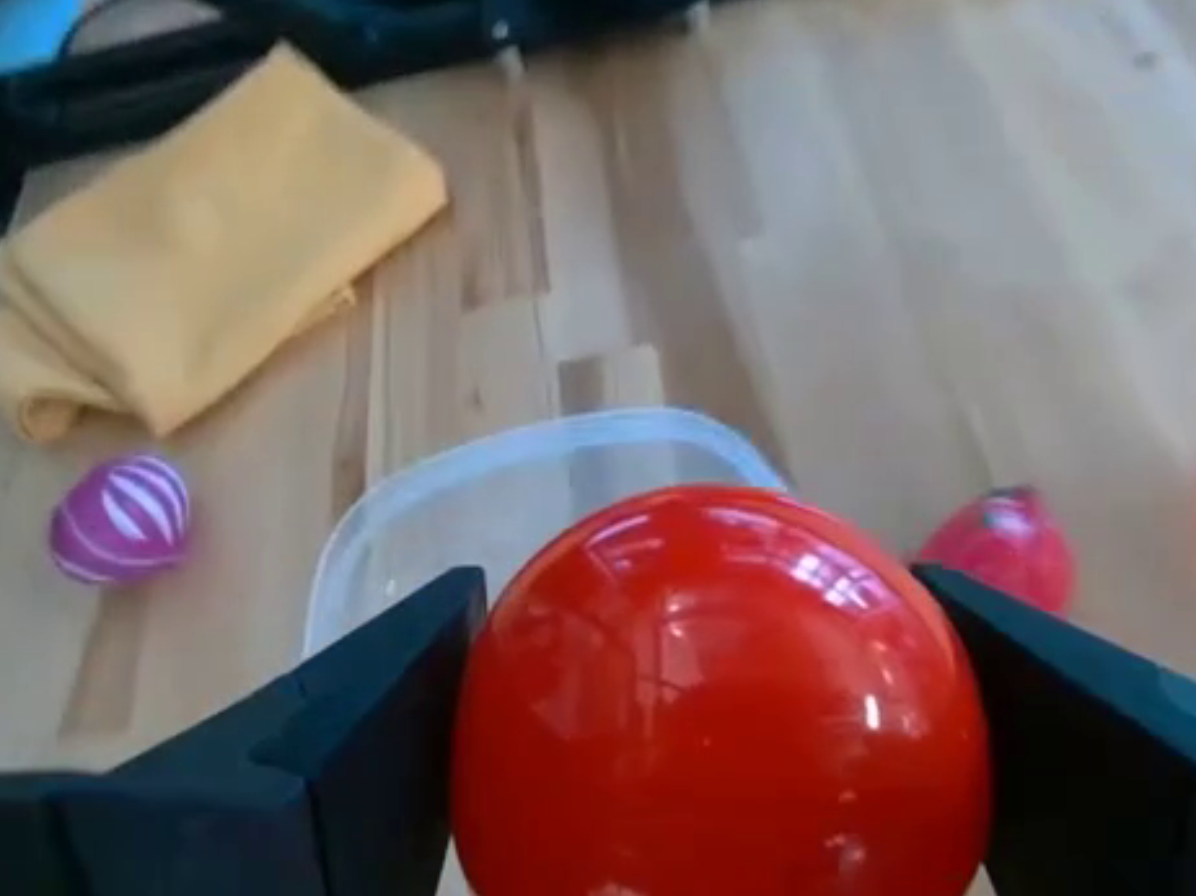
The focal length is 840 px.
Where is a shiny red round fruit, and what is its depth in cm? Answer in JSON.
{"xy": [726, 703], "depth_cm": 7.1}
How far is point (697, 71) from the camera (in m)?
0.447
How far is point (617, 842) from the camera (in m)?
0.071
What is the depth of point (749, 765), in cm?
7.0
